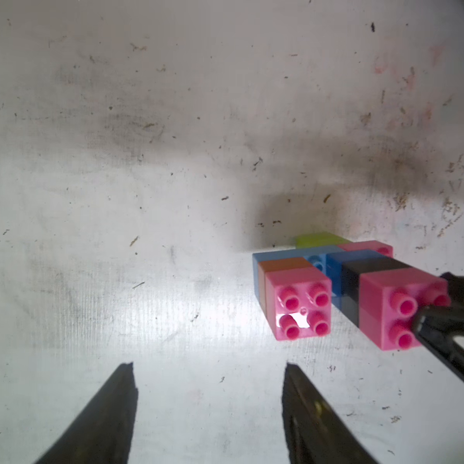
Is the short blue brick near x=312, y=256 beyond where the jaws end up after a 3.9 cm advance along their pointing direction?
Yep.
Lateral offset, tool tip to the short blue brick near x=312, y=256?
Right 7.2 cm.
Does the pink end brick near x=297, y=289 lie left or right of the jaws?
Right.
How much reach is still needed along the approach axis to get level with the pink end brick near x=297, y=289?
Approximately 4.9 cm.
